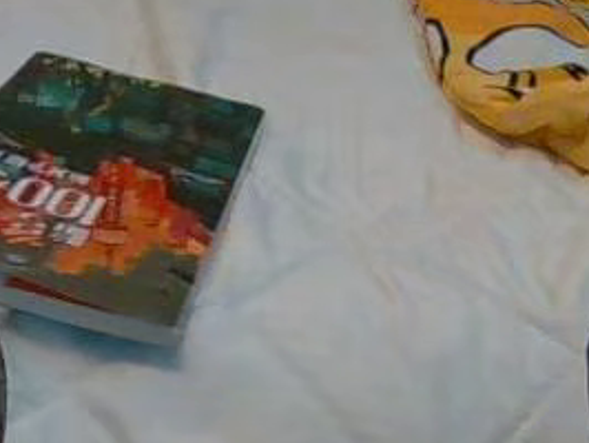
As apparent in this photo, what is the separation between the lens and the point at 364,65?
0.649m

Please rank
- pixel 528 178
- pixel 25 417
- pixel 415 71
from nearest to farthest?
pixel 25 417, pixel 528 178, pixel 415 71

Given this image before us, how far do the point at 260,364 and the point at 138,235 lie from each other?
84 millimetres

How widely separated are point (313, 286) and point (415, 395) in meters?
0.069

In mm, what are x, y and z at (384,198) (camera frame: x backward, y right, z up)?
(-485, 47, 12)

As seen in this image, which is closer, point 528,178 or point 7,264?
point 7,264

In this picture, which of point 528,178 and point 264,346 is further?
point 528,178

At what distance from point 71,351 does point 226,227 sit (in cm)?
10.4

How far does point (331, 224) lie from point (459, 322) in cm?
8.4

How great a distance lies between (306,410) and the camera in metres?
0.365

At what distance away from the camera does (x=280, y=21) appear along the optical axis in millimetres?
714

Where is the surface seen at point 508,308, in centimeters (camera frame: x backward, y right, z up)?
(-42.0, 9.7, -4.1)

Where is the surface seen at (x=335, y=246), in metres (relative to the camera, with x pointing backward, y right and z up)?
(-0.439, 0.019, -0.013)

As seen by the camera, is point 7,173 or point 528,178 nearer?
point 7,173

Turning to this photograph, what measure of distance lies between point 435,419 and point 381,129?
0.757ft

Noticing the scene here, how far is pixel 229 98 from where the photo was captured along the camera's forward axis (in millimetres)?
565

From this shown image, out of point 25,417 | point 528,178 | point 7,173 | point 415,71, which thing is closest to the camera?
point 25,417

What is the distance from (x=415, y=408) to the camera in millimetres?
374

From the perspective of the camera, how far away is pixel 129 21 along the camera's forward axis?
671 mm

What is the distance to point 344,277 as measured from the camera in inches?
16.53

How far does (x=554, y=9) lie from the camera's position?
77.7 cm

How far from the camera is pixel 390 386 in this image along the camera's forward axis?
378mm

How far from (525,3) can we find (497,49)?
0.428 ft
